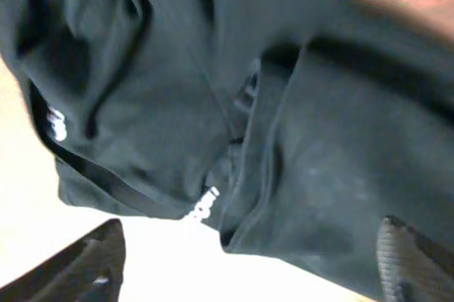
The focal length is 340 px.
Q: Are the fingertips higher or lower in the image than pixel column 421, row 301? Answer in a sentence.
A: In the image, the fingertips appear higher than pixel column 421, row 301.
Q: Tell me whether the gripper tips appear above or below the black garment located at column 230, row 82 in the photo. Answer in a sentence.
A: The gripper tips appear below the black garment located at column 230, row 82 in the photo.
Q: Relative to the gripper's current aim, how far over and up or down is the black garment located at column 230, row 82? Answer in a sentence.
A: That's 1.2 centimetres left and 1.0 centimetres up.
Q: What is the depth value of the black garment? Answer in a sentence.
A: It's roughly 19.6 centimetres from the lens.
